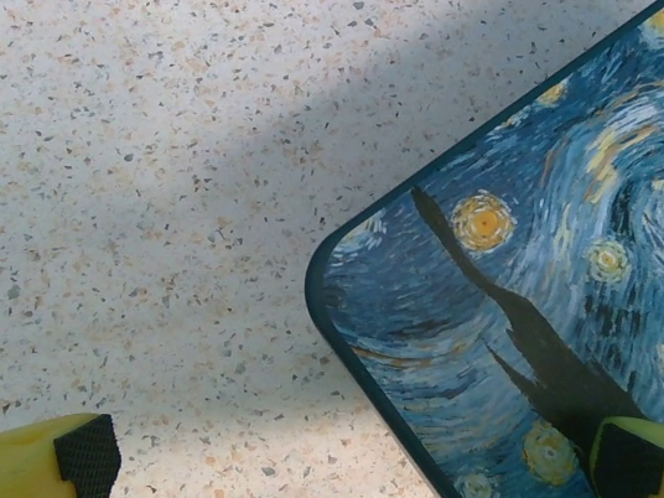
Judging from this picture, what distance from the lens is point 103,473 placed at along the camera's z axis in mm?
90

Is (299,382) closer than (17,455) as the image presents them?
No

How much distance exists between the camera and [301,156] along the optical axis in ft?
0.603

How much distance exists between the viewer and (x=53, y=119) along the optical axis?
18.8 cm

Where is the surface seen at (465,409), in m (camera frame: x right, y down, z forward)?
(0.026, 0.032, 0.094)

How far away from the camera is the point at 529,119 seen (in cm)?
11.0

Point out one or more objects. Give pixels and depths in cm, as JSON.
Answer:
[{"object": "box lid", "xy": [567, 278], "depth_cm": 10.1}]

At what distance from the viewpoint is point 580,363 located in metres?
0.097

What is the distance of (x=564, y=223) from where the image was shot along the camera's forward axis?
0.342 feet

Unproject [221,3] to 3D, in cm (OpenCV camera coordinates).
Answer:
(-4.5, -10.0, 19.9)

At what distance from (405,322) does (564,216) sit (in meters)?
0.043

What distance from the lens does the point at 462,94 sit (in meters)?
0.190

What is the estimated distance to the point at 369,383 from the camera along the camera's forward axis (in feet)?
0.309

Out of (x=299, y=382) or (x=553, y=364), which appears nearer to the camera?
(x=553, y=364)

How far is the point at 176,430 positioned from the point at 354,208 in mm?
99

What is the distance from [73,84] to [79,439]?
0.156 m

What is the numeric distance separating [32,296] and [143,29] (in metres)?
0.112

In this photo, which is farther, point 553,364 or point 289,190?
point 289,190
